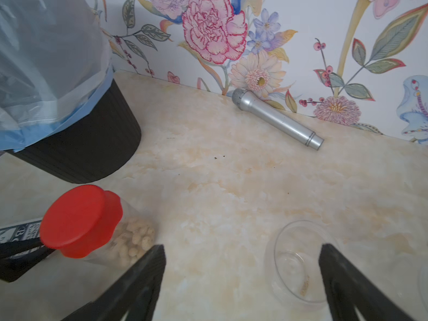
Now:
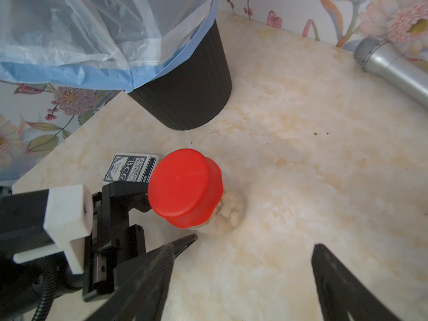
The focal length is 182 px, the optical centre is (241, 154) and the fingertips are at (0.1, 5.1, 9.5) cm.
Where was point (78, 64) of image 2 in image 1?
out of view
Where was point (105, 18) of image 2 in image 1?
out of view
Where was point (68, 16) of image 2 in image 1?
out of view
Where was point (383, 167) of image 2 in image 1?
[261, 170]
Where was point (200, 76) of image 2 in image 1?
[103, 128]
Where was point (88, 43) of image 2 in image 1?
out of view
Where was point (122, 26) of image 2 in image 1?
[11, 92]
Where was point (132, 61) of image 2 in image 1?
[23, 122]
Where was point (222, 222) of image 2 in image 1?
[134, 250]
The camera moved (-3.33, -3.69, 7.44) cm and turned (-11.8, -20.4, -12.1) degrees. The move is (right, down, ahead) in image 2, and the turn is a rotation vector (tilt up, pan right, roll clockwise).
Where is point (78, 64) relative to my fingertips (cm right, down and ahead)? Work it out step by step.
In image 1: out of view, so can't triangulate
Estimated depth ≈ 20.3 cm
Right of the camera ≈ -18.3 cm
Down from the camera ≈ -9.3 cm
From the fingertips = (right, down, depth) − fingertips = (-18.3, -9.3, 20.3) − (0.1, 5.1, 9.5) = (-18.4, -14.4, 10.8) cm
Would closing now pinch that exact spot? no
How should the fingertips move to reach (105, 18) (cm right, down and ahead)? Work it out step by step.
In image 1: out of view, so can't triangulate
Estimated depth ≈ 18.3 cm
Right of the camera ≈ -13.7 cm
Down from the camera ≈ -12.7 cm
From the fingertips = (right, down, depth) − fingertips = (-13.7, -12.7, 18.3) − (0.1, 5.1, 9.5) = (-13.8, -17.8, 8.8) cm
Would closing now pinch that exact spot? no
